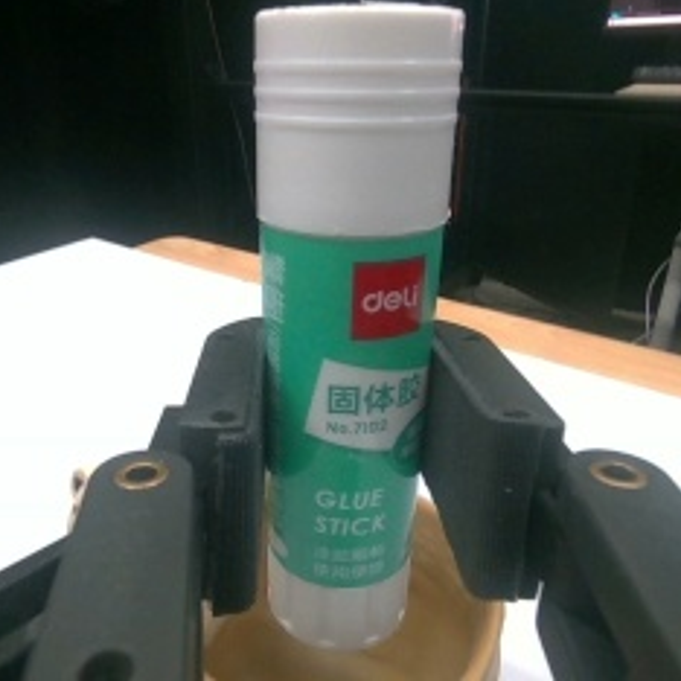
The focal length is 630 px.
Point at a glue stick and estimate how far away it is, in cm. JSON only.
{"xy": [356, 62], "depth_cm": 7.2}
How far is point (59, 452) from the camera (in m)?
0.298
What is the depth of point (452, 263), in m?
2.111
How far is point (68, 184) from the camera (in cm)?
120.6
